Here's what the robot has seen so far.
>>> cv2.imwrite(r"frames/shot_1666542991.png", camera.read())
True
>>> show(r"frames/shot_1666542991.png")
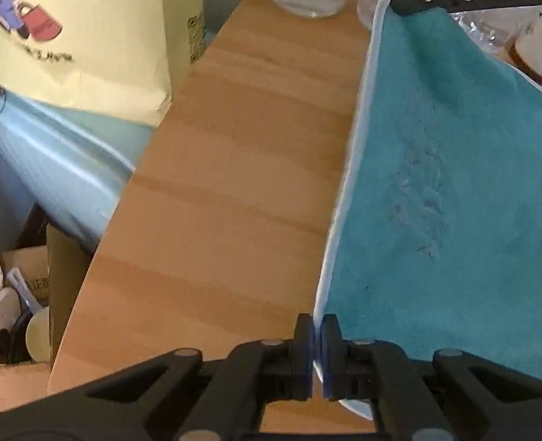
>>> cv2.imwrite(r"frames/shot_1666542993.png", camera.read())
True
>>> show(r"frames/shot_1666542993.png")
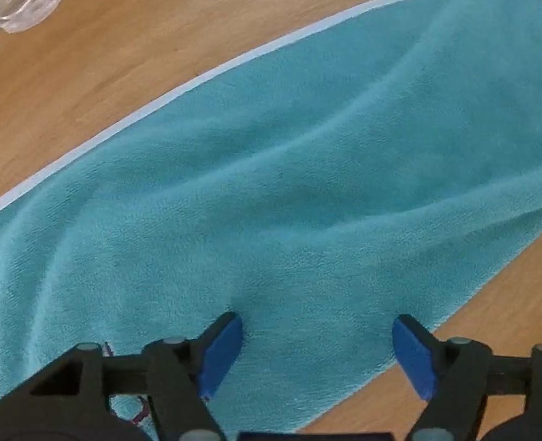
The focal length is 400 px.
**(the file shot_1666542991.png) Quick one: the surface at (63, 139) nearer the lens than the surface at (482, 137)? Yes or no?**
No.

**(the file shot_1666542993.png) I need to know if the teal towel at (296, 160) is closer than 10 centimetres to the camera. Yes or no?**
No.

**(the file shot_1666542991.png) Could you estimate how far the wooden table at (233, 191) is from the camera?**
Around 25.9 centimetres.

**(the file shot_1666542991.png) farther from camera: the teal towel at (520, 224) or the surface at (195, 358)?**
The teal towel at (520, 224).

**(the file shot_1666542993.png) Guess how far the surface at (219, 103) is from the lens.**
Around 19.3 centimetres.

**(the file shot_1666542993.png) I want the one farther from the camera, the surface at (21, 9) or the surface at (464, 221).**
The surface at (21, 9).

